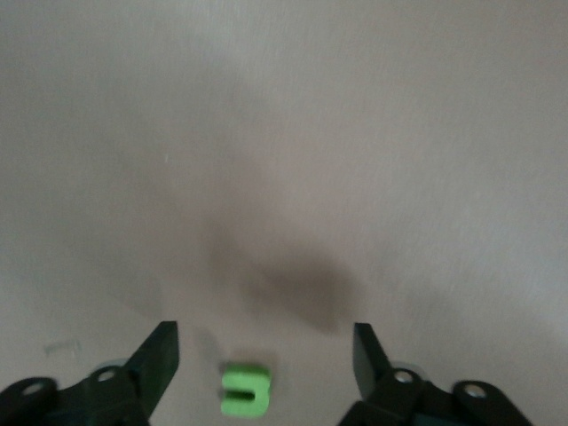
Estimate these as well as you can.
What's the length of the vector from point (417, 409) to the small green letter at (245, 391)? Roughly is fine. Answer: 0.10 m
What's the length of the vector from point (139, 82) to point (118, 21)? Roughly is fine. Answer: 0.03 m
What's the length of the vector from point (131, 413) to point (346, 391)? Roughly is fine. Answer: 0.11 m
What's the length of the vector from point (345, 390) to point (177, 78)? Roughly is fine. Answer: 0.17 m
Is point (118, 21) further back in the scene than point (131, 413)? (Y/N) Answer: Y
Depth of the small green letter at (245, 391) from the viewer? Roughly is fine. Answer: About 0.17 m from the camera.
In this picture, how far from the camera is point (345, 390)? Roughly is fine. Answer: 0.17 m.
